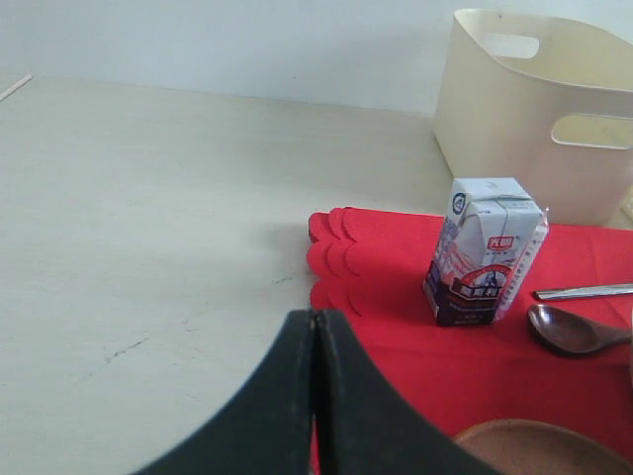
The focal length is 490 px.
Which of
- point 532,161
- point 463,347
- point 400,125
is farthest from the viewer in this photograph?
point 400,125

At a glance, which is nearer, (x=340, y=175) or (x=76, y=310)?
(x=76, y=310)

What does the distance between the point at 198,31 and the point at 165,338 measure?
441 mm

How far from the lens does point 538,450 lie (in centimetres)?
27.5

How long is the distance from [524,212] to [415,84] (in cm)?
40.8

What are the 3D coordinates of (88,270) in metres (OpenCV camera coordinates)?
(-0.175, 0.043, 0.380)

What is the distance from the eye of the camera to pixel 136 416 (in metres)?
0.29

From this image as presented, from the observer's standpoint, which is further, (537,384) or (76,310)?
(76,310)

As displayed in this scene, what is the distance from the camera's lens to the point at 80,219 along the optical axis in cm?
43.0

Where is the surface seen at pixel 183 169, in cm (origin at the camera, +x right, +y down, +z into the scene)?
(-13.7, -4.8, 51.1)

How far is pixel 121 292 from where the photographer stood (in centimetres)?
36.4

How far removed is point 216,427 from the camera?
69 mm

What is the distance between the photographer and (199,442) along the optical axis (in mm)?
64

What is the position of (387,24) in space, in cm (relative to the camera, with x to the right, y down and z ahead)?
(9.1, -24.1, 61.6)

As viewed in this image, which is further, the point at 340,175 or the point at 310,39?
the point at 310,39

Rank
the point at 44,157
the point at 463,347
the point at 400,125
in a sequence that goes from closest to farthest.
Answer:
1. the point at 463,347
2. the point at 44,157
3. the point at 400,125

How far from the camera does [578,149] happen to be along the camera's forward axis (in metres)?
0.41

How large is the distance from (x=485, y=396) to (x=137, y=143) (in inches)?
17.04

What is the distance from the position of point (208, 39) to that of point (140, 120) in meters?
0.14

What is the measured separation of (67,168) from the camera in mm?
495

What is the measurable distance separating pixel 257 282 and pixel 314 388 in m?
0.29

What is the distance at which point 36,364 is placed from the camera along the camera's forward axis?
1.013ft

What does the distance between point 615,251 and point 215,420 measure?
0.46 m
